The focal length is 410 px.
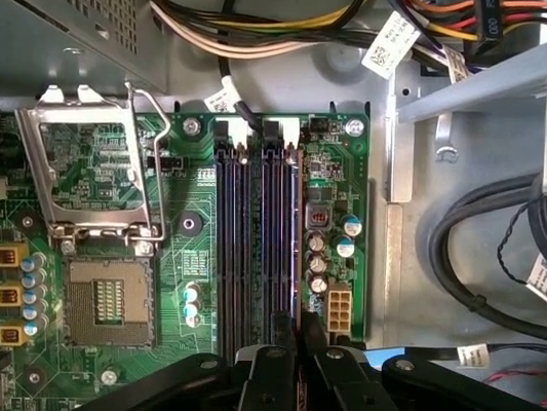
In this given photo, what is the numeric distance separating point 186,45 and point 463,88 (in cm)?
12.4

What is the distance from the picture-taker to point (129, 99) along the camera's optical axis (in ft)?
0.497

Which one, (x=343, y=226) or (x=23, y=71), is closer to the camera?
(x=23, y=71)

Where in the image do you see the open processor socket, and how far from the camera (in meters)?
[109, 303], 0.188 meters

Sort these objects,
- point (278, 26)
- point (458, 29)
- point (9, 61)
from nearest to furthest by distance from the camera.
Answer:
point (9, 61) → point (458, 29) → point (278, 26)

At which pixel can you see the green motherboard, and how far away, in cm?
(94,379), 19.3 cm

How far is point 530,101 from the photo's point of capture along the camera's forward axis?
151mm

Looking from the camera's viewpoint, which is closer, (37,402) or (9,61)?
(9,61)

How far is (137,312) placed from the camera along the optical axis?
187 millimetres

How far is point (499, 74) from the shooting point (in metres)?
0.100

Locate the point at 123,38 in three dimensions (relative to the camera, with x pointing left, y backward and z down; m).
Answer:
(0.050, -0.134, -0.056)

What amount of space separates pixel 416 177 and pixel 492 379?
4.27 inches

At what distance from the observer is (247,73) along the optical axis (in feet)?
0.612

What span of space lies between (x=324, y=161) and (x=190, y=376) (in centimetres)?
11.2

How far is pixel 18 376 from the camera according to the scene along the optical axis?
7.57 inches

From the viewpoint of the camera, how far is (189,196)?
0.183 metres

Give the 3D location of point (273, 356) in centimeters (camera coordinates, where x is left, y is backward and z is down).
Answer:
(0.0, -11.6, 4.3)

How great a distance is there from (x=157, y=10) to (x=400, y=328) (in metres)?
0.185

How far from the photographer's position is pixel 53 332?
0.624ft
